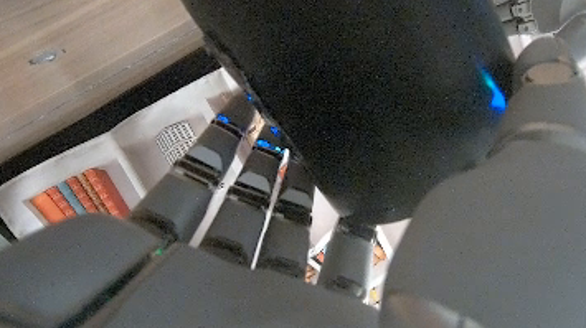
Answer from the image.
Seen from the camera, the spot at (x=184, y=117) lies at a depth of 704 mm.
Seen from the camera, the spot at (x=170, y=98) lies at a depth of 693 mm.
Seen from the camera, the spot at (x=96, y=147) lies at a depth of 707 mm.
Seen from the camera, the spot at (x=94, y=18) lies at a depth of 270 mm.
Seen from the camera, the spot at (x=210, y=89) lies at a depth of 695 mm.
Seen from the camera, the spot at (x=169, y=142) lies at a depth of 706 mm.
